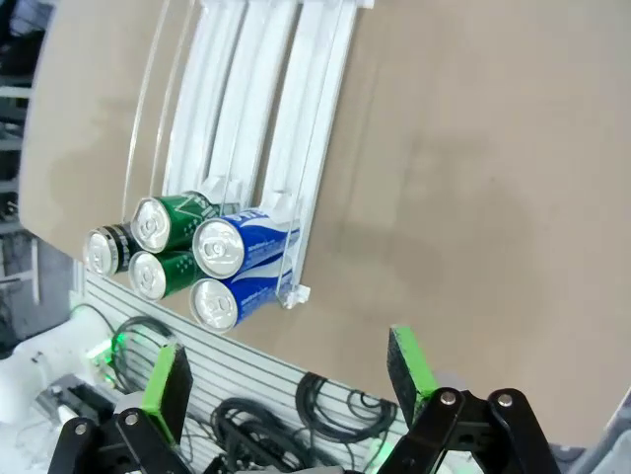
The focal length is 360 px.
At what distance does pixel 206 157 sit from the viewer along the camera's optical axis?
0.435 metres

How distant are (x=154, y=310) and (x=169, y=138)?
0.411 metres

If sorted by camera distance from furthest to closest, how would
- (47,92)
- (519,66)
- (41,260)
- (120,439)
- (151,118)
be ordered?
(41,260), (47,92), (151,118), (519,66), (120,439)

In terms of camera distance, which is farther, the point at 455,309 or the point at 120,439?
the point at 455,309

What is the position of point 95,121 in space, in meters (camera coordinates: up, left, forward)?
(0.210, 0.374, 0.501)

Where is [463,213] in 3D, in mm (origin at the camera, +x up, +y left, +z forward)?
(34, -157, 360)

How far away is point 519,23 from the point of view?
29.9cm

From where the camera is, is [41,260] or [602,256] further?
[41,260]

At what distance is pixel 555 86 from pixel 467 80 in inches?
4.08

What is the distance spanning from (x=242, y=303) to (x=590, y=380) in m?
0.433

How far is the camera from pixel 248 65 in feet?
1.305

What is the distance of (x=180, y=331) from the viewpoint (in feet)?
2.293

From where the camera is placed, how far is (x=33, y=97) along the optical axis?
22.08 inches

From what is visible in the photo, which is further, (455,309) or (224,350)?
(224,350)

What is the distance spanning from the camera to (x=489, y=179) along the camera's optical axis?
345 millimetres

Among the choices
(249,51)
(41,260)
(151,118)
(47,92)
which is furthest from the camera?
(41,260)

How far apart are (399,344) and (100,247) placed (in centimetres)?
33.8

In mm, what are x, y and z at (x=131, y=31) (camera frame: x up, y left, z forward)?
(348, 300, 453)

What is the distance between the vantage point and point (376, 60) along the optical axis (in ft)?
1.177

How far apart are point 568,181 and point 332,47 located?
301 mm

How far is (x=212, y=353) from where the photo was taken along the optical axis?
0.685 meters

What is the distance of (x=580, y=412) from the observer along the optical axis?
0.347 metres

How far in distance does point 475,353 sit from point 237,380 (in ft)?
1.575
